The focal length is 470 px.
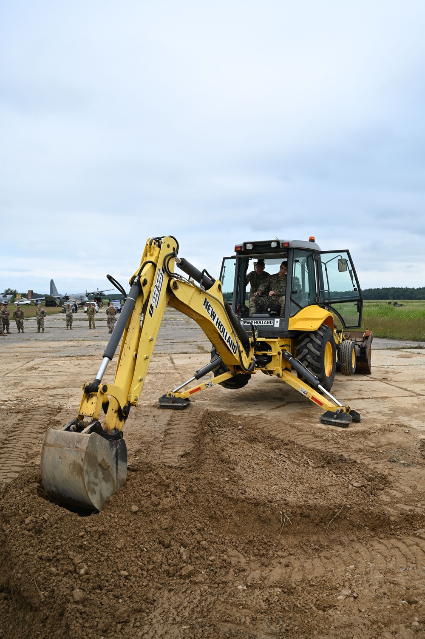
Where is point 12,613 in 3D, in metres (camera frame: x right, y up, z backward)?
(-1.14, -1.67, -2.68)

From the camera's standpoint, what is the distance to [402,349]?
15227 millimetres

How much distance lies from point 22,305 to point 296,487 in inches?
2901

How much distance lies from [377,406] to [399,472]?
8.73ft

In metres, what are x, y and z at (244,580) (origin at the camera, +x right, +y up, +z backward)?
(0.20, -1.63, -2.93)

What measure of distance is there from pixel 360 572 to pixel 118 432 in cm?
192

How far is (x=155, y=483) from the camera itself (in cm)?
387

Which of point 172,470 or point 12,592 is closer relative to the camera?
point 12,592

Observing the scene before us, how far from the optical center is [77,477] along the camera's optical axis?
3.20 metres

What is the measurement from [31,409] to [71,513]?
13.7ft

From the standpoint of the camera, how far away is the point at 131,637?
2459mm

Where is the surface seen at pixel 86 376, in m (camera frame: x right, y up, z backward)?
(-2.74, -1.23, -10.25)

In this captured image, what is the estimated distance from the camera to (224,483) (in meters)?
4.13

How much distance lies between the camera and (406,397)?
7676 millimetres

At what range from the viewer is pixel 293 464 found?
4699 millimetres

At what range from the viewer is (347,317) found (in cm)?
865

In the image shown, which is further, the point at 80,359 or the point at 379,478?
the point at 80,359

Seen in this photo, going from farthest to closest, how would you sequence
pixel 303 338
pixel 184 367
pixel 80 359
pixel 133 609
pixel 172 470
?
pixel 80 359
pixel 184 367
pixel 303 338
pixel 172 470
pixel 133 609

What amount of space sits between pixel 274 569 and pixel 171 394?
14.0 ft

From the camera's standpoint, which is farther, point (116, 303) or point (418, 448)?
point (116, 303)

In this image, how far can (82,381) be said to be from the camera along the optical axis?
31.5ft

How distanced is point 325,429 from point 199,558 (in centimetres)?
321

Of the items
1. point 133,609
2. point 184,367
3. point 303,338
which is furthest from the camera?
point 184,367
